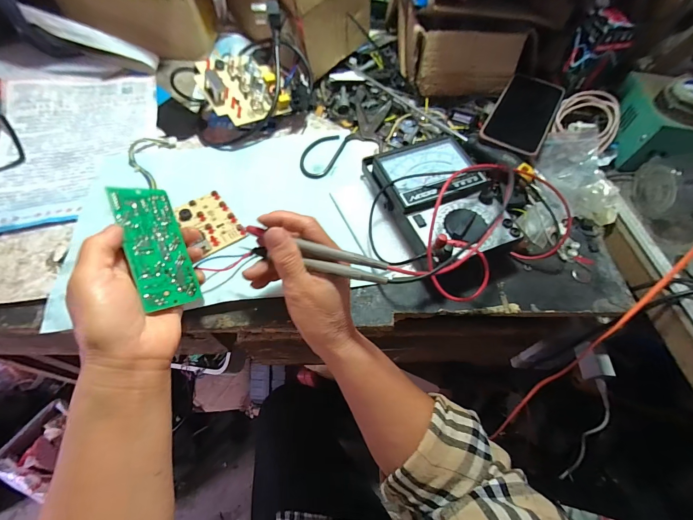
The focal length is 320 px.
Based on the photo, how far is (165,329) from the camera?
10.24 inches

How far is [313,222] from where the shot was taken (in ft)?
0.910

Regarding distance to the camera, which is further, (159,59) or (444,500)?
(159,59)

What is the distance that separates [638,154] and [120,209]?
0.588 m

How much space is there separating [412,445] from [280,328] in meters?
0.168

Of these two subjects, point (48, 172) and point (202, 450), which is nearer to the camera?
point (48, 172)

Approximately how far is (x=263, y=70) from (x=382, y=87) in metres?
0.188

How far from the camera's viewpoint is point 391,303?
1.145ft

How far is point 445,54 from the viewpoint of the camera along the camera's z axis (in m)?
0.460

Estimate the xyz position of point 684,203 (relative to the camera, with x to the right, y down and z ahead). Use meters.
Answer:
(0.419, -0.071, 0.400)

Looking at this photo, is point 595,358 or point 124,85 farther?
point 124,85

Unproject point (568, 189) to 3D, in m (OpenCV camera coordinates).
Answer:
(0.290, -0.092, 0.419)

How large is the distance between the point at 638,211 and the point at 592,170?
7.4 cm

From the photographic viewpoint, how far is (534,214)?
0.405 meters

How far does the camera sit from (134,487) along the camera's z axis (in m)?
0.229

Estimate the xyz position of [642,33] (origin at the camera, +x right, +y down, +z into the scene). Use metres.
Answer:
(0.420, -0.321, 0.457)

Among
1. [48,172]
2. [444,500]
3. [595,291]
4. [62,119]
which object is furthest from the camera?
[62,119]

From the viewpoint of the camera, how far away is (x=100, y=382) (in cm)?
21.8

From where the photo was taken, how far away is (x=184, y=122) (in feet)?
1.614

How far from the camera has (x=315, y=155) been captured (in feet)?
1.498

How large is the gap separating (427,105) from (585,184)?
0.807 ft

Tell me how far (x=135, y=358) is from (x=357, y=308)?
0.653 feet

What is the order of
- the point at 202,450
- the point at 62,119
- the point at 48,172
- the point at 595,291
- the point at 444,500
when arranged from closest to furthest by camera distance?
the point at 444,500 < the point at 595,291 < the point at 48,172 < the point at 62,119 < the point at 202,450
